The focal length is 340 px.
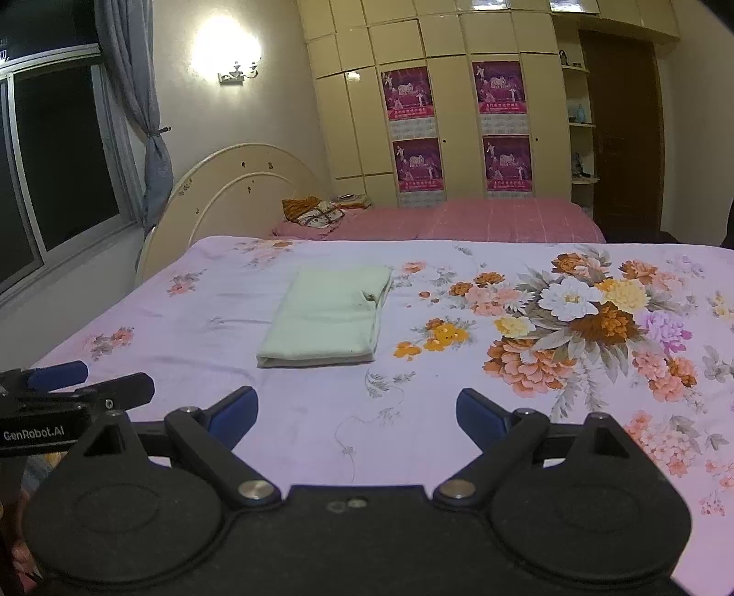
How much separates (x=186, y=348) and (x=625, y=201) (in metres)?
3.776

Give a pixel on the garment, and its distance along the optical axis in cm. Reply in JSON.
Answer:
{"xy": [328, 319], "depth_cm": 57.9}

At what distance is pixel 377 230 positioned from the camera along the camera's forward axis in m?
2.104

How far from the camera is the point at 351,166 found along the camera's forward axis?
116.52 inches

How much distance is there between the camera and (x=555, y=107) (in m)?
2.054

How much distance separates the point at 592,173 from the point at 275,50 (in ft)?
9.953

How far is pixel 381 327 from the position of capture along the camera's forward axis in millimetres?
541

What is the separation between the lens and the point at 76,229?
1.110m

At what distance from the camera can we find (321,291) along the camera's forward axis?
65.1cm

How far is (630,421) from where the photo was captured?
11.07 inches

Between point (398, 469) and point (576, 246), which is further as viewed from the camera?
point (576, 246)

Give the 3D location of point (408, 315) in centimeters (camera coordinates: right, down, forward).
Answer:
(8.3, -0.2, 55.4)

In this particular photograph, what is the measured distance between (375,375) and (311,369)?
0.314 feet

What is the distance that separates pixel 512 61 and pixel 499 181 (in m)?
1.082

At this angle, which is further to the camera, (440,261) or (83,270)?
(83,270)

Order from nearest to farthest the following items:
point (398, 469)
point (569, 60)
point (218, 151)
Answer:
point (398, 469) → point (218, 151) → point (569, 60)

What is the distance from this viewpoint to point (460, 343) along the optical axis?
0.470 meters

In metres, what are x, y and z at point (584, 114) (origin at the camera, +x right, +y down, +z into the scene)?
(2.095, -1.865, 2.254)
